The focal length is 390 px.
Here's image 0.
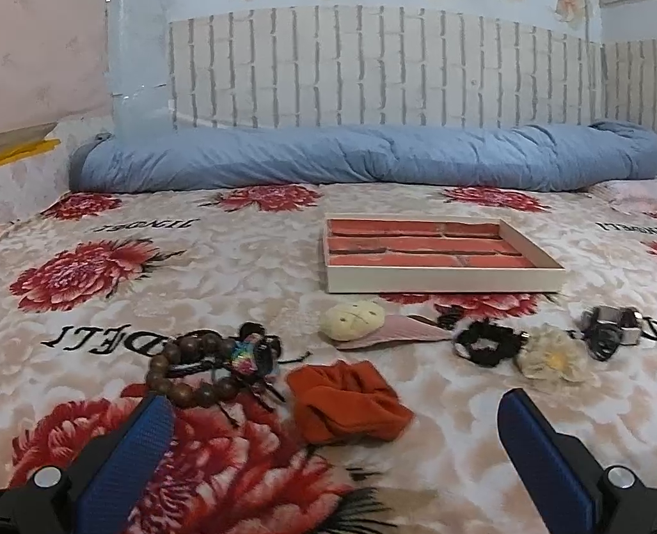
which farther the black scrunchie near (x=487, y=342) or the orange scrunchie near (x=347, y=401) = black scrunchie
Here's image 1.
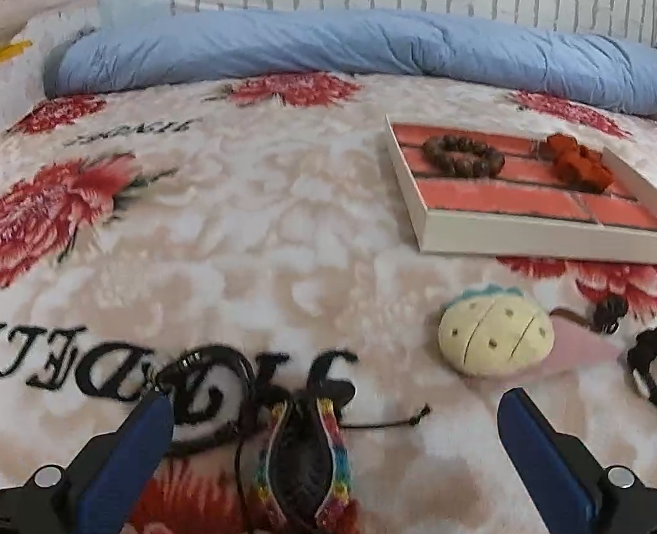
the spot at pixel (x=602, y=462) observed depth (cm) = 15.1
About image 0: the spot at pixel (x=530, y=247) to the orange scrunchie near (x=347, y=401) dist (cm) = 48.0
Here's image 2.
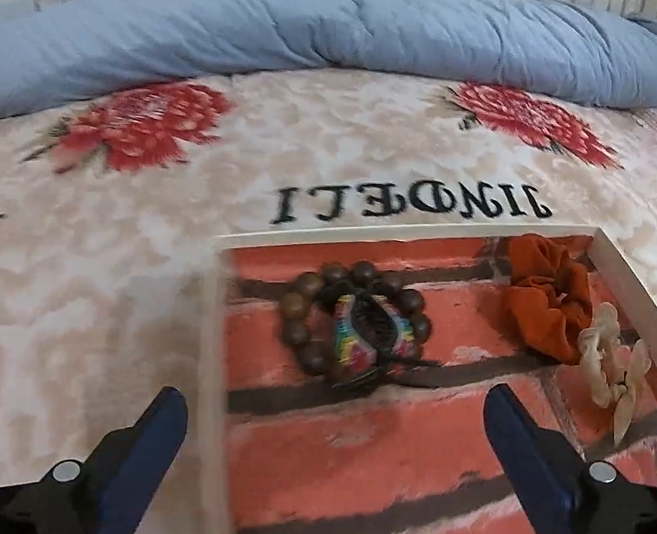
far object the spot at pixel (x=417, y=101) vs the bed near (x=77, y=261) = spot at pixel (x=417, y=101)
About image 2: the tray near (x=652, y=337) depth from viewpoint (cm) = 23.7
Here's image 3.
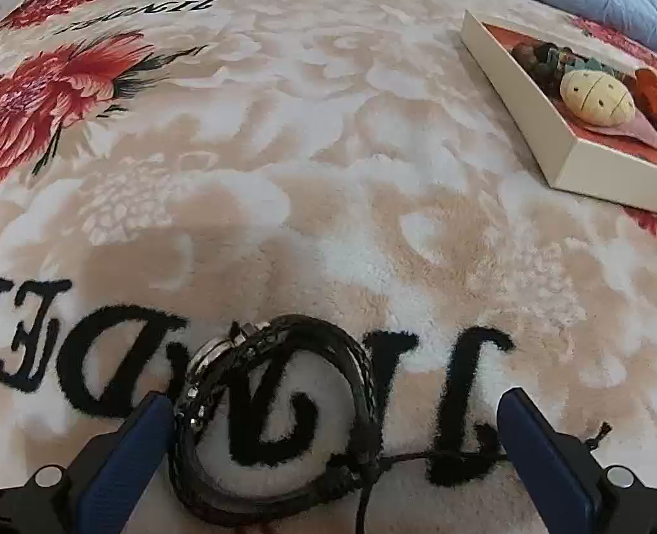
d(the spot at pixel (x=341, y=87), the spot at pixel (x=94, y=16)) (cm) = 44.9
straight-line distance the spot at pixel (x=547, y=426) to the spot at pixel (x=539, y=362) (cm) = 5.1
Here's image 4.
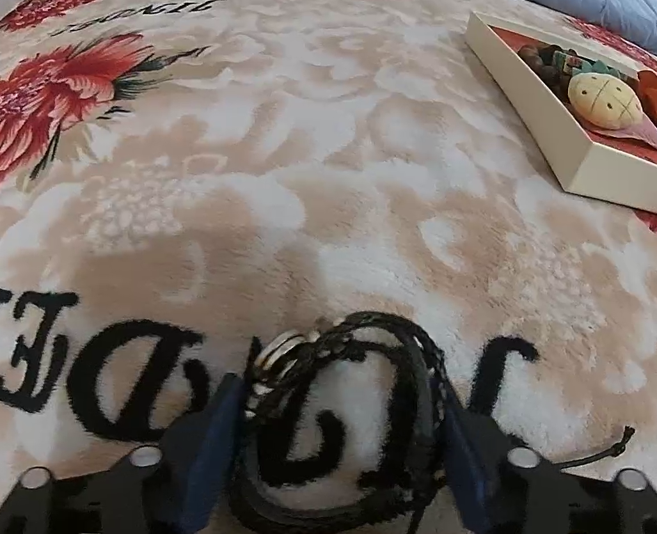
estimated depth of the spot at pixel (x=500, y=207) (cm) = 17.3
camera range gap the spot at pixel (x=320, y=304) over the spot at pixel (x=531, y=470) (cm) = 6.8
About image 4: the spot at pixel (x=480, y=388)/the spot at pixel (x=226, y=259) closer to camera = spot at pixel (x=480, y=388)
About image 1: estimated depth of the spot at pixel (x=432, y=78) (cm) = 78.8
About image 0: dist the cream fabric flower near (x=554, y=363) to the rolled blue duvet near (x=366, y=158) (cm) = 86.3
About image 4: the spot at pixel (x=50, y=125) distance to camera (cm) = 20.3
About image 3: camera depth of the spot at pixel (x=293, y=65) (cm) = 25.7
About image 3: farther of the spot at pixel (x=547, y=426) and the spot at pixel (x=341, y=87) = spot at pixel (x=341, y=87)
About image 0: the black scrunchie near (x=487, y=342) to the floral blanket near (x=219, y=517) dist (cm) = 29.9
